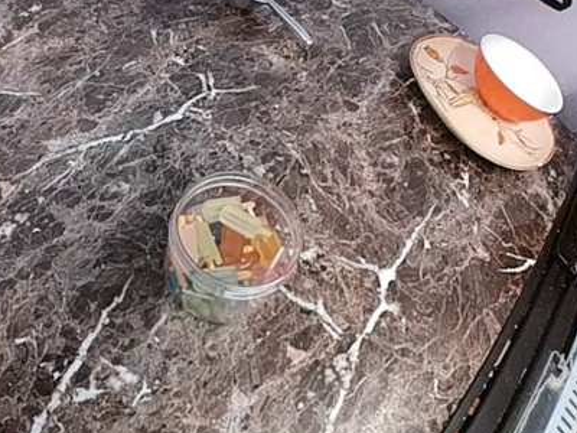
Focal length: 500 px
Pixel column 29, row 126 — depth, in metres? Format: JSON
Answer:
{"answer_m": 0.358}
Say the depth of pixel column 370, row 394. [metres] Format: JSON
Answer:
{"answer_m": 0.337}
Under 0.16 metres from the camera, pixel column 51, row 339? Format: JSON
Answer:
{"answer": false}
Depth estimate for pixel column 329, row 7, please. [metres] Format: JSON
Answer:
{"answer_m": 0.559}
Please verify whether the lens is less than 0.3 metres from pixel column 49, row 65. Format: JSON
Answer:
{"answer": false}
